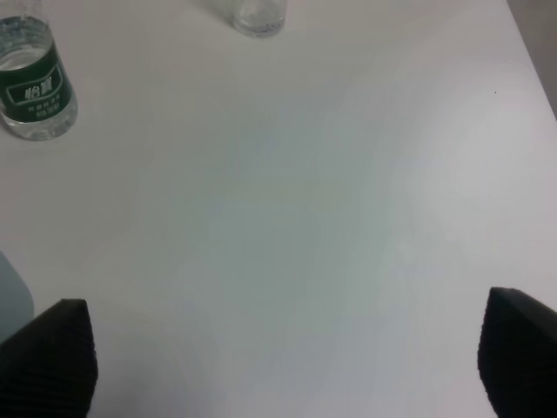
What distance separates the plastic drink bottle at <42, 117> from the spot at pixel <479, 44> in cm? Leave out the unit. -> 37.9
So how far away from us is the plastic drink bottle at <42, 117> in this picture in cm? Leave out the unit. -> 35.5
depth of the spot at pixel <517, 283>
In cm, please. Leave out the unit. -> 35.0
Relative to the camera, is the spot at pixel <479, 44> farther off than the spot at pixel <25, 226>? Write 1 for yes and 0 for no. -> 1
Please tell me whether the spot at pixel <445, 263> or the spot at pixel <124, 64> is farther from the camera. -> spot at pixel <124, 64>
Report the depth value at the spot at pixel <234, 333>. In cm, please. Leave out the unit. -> 31.5
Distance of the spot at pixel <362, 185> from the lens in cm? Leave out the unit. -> 38.8
